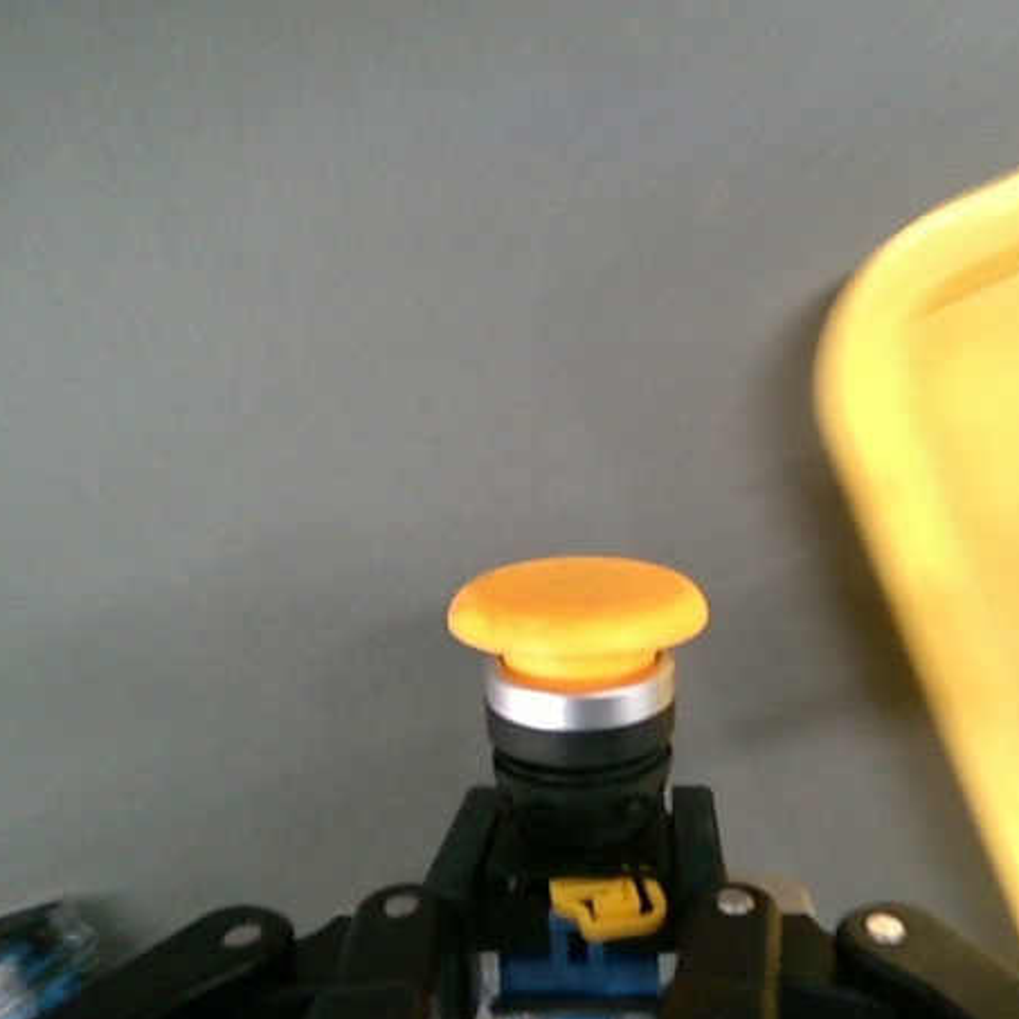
Question: I'm curious how long the yellow button at (583, 619) is.
Answer: 0.040 meters.

Question: From this vantage point, how far off is the yellow button at (583, 619)?
Answer: 0.128 meters.

